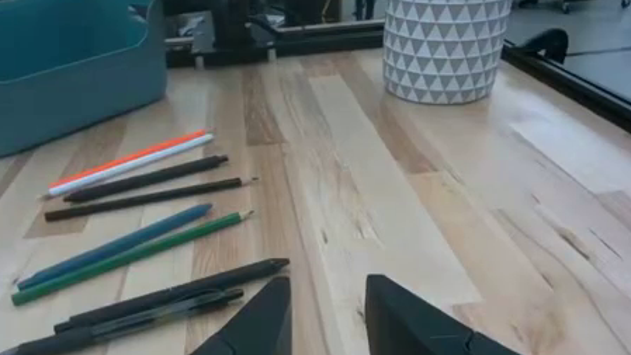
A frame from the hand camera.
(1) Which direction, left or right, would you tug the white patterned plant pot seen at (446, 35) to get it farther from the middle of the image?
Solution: Right.
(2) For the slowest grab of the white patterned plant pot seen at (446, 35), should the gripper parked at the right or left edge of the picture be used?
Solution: Left.
